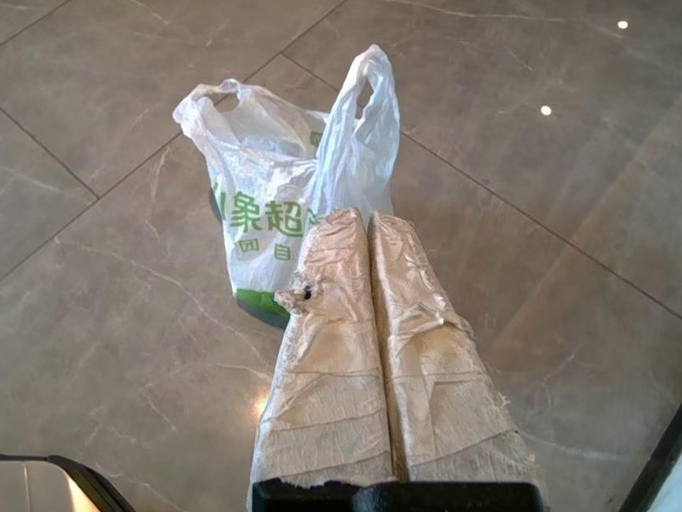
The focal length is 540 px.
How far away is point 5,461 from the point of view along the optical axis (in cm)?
41.3

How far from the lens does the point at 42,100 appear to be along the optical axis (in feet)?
3.030

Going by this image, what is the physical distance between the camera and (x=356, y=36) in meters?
1.012

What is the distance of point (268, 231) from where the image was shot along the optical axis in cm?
62.6

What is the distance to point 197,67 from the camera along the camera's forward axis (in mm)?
967

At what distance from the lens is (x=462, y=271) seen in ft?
2.625

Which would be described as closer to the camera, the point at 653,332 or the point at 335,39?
the point at 653,332

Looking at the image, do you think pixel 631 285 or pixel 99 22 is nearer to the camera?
pixel 631 285

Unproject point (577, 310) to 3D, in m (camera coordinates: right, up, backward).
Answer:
(0.337, -0.078, -0.780)

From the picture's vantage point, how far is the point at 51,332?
734 mm

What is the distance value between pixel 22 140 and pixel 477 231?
76.8 centimetres

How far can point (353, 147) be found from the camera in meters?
0.510

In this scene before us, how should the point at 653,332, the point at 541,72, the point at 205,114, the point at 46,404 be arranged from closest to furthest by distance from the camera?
the point at 205,114, the point at 46,404, the point at 653,332, the point at 541,72

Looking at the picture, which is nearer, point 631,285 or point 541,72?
point 631,285

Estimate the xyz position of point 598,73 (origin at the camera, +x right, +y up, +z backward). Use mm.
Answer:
(465, 330, -989)

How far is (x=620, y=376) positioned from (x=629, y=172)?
0.348m

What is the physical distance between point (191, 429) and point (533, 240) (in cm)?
56.4

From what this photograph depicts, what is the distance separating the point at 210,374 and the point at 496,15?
853 millimetres

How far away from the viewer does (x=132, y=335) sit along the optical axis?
0.737 m

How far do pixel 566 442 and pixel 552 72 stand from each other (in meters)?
0.649

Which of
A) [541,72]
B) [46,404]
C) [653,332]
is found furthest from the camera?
[541,72]

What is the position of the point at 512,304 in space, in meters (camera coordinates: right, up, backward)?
(0.245, -0.070, -0.780)

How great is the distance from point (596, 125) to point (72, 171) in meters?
0.885
